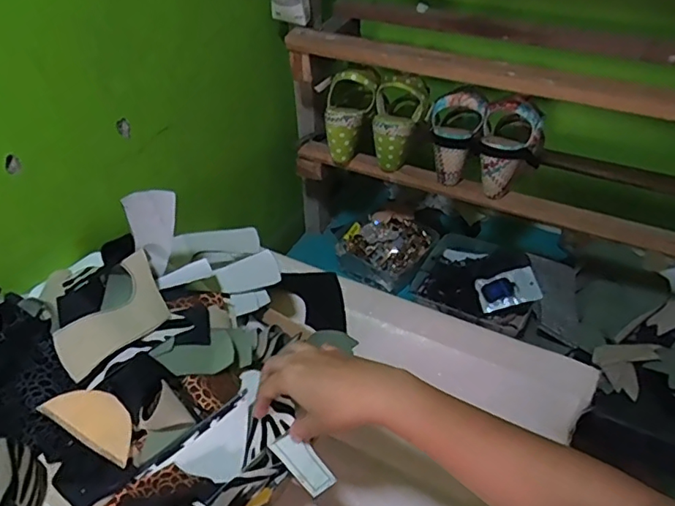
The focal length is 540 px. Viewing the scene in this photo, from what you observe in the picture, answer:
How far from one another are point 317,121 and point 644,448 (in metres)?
0.74

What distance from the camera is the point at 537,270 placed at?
959mm

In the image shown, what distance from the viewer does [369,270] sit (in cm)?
101.0

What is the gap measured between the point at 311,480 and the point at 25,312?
36.2cm

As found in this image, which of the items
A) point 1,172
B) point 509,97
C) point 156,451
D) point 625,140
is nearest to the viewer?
point 156,451

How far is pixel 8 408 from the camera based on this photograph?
1.677ft

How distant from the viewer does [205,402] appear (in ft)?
1.69

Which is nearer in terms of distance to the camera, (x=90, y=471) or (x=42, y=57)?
(x=90, y=471)

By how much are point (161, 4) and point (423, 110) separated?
1.327ft

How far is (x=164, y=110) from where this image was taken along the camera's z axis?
29.81 inches

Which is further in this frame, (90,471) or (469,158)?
(469,158)

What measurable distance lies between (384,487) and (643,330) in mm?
573

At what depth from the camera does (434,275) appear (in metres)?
0.98

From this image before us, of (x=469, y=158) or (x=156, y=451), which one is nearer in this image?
(x=156, y=451)

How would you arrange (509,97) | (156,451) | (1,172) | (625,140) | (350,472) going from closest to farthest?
(156,451), (1,172), (350,472), (509,97), (625,140)

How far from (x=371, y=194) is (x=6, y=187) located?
80.8cm

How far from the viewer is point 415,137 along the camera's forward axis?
88.4cm

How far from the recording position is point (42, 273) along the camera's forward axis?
2.052 feet

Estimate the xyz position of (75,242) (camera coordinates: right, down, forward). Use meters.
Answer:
(-0.318, -0.013, 0.656)

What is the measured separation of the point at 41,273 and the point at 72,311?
117mm

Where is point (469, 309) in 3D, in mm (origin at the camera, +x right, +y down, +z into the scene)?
(221, 95, 911)

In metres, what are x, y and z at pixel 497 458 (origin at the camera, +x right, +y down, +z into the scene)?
(0.114, 0.146, 0.388)

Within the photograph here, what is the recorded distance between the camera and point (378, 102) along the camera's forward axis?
0.89 meters
